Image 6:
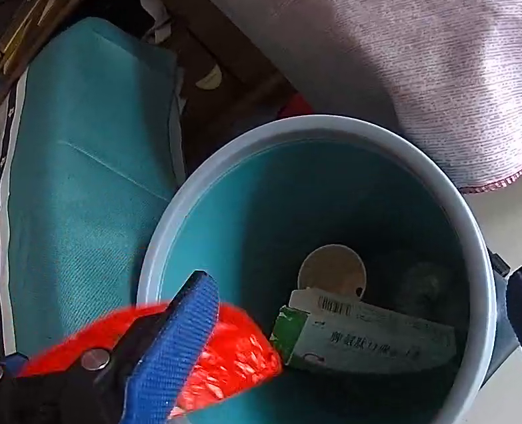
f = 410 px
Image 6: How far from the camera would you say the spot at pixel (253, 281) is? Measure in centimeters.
37.9 centimeters

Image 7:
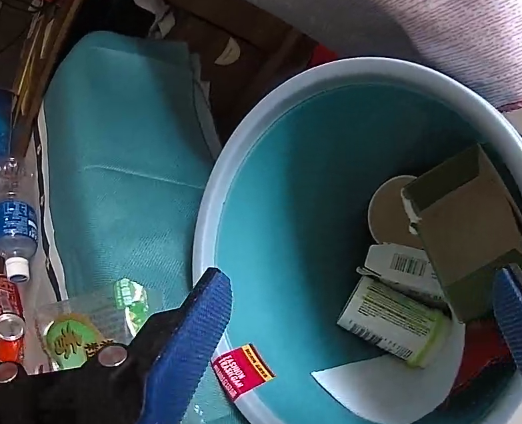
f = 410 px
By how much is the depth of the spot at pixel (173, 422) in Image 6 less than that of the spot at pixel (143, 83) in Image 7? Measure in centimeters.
25.4 centimeters

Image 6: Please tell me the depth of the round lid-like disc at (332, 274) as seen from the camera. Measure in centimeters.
39.3 centimeters

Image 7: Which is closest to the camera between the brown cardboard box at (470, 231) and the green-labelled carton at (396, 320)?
the brown cardboard box

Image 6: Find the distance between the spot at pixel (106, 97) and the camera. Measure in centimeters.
45.1 centimeters

